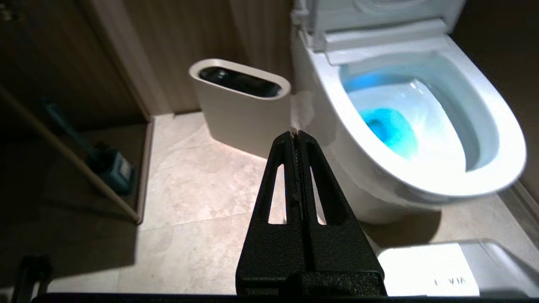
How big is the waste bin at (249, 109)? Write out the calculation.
True size: about 32.2 cm
Opposite edges: (196, 91), (291, 123)
Size in pixels = sqrt((291 - 196)^2 + (123 - 91)^2) = 100 px
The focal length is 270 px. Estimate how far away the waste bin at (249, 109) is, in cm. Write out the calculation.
Depth = focal length * true size / size in pixels = 270 * 32.2 / 100 = 86.9 cm
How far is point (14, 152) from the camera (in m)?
1.080
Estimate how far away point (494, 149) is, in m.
0.538
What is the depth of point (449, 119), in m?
0.689
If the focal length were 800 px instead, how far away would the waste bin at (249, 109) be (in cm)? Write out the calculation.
Depth = focal length * true size / size in pixels = 800 * 32.2 / 100 = 257.6 cm
